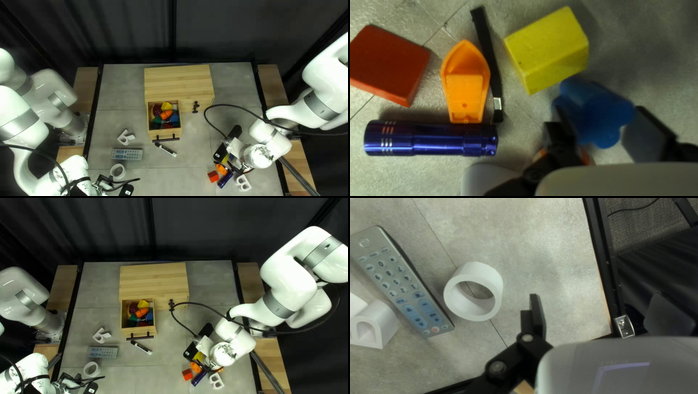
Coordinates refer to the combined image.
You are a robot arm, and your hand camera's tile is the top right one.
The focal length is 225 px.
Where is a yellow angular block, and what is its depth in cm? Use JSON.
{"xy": [550, 48], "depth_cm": 12.2}
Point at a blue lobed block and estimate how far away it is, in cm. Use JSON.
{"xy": [596, 111], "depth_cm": 13.7}
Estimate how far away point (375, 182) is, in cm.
18.7
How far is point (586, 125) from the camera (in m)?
0.14
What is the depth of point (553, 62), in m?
0.12
